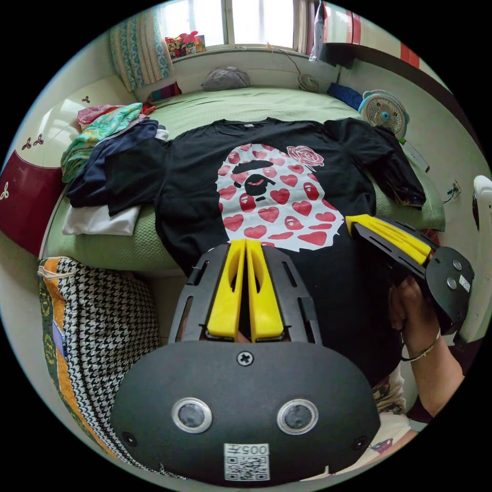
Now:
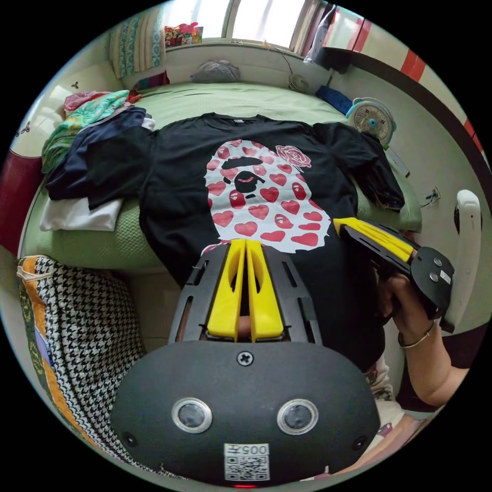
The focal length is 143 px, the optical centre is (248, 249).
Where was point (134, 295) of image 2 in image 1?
[154, 296]
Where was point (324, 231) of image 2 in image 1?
[334, 230]
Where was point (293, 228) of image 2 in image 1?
[304, 229]
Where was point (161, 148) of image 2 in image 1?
[174, 157]
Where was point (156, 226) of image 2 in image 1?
[170, 230]
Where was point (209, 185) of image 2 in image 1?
[220, 190]
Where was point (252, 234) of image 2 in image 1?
[260, 236]
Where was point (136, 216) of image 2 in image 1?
[152, 221]
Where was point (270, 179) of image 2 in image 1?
[280, 180]
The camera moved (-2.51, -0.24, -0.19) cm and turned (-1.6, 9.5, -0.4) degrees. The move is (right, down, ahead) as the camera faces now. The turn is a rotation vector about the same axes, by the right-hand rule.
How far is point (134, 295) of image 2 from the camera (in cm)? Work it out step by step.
In image 1: (154, 296)
Lens distortion: too large to triangulate
Depth by eye ≈ 55.9 cm
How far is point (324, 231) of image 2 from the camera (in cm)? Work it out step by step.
In image 1: (334, 230)
Lens distortion: too large to triangulate
Depth by eye ≈ 20.0 cm
